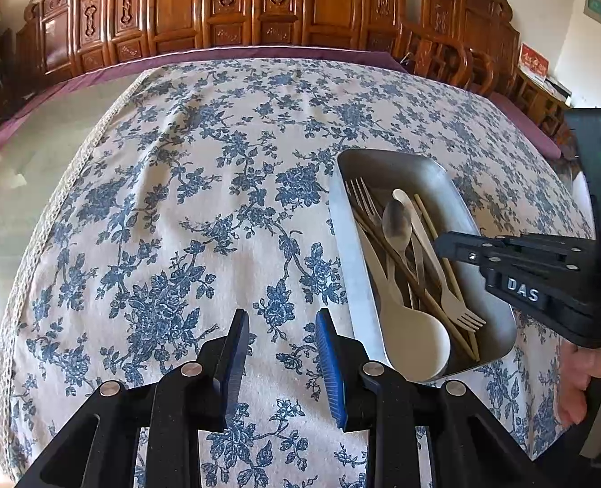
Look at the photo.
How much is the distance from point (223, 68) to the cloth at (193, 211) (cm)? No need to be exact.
about 42cm
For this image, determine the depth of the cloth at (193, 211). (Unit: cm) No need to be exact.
about 26cm
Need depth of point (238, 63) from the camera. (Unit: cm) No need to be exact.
about 51cm
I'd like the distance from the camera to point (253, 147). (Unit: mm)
about 323mm
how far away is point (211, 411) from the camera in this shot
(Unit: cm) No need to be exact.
about 6cm
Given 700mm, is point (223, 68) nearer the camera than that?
yes
